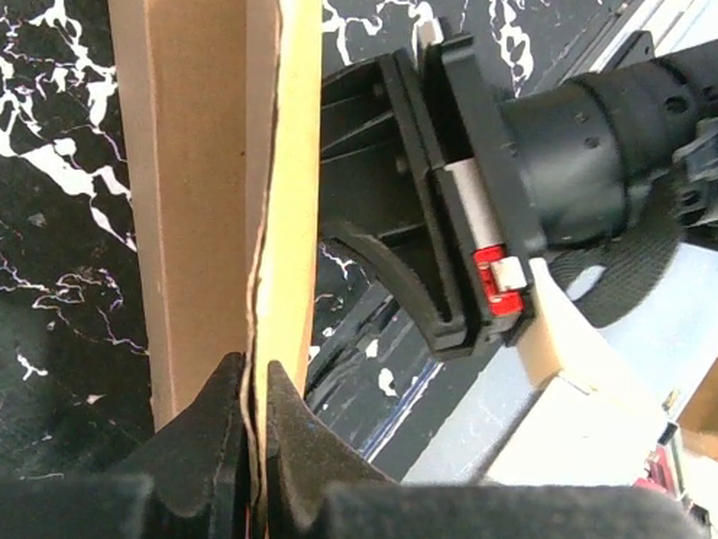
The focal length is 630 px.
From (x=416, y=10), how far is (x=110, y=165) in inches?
7.34

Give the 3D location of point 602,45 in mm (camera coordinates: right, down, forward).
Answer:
(172, -160, 484)

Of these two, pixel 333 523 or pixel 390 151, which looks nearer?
pixel 333 523

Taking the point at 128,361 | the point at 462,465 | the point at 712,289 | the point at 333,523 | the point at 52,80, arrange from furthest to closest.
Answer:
the point at 712,289 > the point at 462,465 > the point at 128,361 > the point at 52,80 > the point at 333,523

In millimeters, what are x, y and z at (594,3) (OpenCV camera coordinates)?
(157, -180, 459)

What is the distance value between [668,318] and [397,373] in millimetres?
443

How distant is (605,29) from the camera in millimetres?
480

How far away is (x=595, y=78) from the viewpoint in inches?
8.37

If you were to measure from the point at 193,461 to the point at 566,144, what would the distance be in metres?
0.16

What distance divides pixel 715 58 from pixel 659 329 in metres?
0.58

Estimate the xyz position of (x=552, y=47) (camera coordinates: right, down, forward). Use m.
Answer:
(0.124, -0.145, 0.439)

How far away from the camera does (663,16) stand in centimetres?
53.1

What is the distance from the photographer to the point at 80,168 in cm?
23.6

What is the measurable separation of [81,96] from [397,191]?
0.13 meters

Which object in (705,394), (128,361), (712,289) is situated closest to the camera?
(128,361)

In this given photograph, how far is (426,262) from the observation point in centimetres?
20.4

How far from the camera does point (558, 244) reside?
21.2 centimetres

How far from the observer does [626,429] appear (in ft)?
0.57

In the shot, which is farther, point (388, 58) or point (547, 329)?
point (388, 58)

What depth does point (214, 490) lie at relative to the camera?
70mm

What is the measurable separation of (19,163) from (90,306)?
0.07 meters

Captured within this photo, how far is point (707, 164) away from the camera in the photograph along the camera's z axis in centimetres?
19.7

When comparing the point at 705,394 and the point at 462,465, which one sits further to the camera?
the point at 705,394
